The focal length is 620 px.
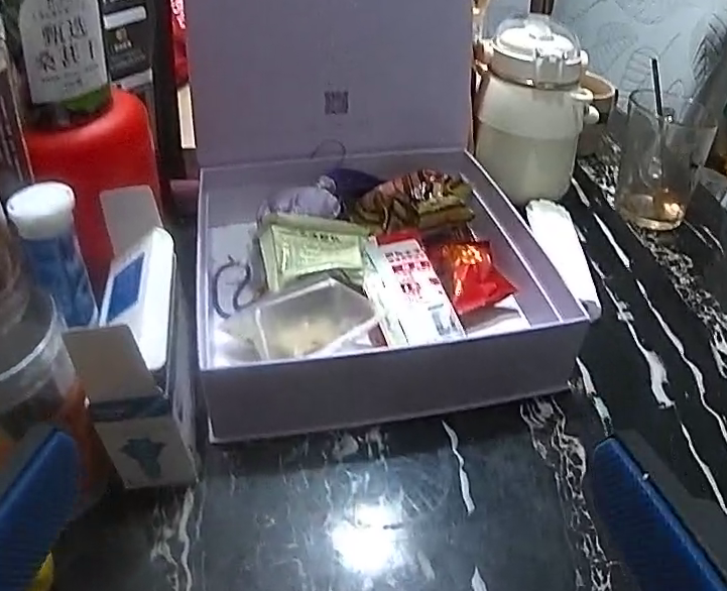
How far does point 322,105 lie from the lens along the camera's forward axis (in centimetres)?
46.4

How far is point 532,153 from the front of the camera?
501mm

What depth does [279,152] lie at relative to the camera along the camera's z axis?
478 mm

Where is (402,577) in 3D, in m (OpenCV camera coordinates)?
(0.020, 0.138, 0.282)

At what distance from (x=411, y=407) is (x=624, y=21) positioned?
0.752 meters

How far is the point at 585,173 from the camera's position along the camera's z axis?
610mm

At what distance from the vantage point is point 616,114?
746 millimetres

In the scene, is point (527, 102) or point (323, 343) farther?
point (527, 102)

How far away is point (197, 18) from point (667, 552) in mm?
441

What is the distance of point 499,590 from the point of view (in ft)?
0.903

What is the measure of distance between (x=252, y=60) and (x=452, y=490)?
1.082ft

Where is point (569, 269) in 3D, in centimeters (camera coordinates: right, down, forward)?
(15.4, -1.8, 44.6)

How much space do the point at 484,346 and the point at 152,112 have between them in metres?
0.304

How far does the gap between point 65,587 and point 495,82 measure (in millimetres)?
473

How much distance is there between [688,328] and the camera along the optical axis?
0.426 metres

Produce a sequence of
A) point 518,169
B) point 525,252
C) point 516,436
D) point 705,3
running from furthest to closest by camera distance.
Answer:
point 705,3, point 518,169, point 525,252, point 516,436

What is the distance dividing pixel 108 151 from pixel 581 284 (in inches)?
13.08

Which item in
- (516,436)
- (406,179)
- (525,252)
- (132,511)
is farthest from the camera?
(406,179)

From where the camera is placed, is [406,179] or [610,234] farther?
[610,234]

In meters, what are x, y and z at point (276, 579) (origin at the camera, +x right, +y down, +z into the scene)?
(-0.040, 0.139, 0.278)

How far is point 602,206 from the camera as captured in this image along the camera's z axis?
0.560m

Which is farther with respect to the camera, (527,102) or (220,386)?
(527,102)

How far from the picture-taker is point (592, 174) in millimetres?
606
